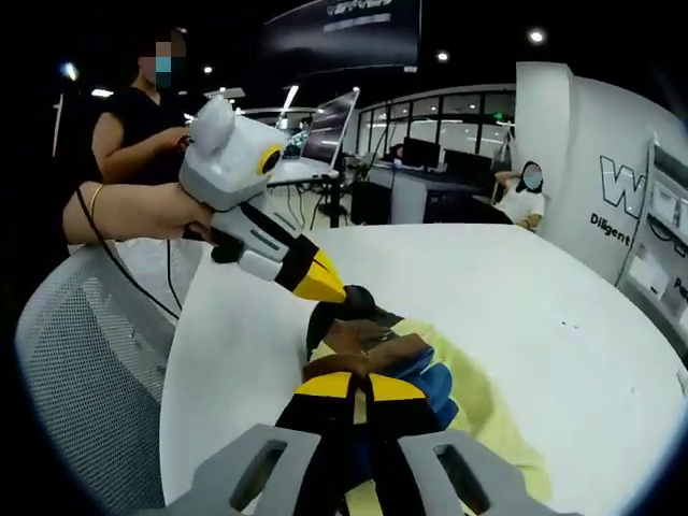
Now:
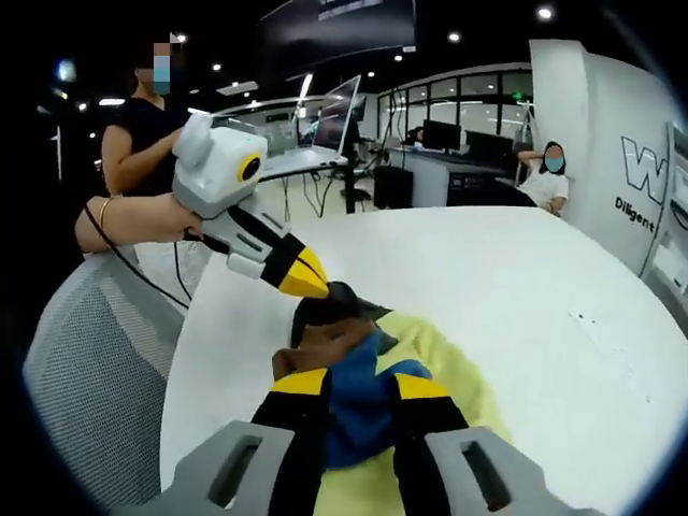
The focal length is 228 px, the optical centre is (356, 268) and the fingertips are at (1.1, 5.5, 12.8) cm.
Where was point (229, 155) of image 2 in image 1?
[251, 143]
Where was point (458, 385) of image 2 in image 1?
[468, 387]
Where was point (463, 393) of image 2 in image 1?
[474, 395]
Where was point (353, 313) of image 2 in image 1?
[371, 318]
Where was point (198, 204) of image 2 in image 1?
[212, 194]
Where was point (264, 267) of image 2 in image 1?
[281, 267]
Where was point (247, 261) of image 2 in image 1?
[264, 260]
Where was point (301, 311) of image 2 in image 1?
[316, 316]
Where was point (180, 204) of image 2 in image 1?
[187, 194]
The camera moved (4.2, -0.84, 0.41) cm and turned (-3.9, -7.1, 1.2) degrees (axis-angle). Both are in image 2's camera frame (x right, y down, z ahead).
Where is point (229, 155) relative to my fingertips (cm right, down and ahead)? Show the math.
In image 1: (251, 143)
Lens distortion: too large to triangulate
Depth ≈ 13.7 cm
Right of the camera ≈ -9.7 cm
Down from the camera ≈ -8.6 cm
From the fingertips = (right, down, depth) - fingertips = (-9.7, -8.6, 13.7) - (1.1, 5.5, 12.8) = (-10.8, -14.1, 0.9) cm
Between the fingers? no
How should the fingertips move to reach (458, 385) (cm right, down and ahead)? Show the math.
In image 1: (468, 387)
Lens distortion: too large to triangulate
Depth ≈ 17.5 cm
Right of the camera ≈ 9.4 cm
Down from the camera ≈ 10.8 cm
From the fingertips = (right, down, depth) - fingertips = (9.4, 10.8, 17.5) - (1.1, 5.5, 12.8) = (8.3, 5.3, 4.7) cm
Between the fingers? no
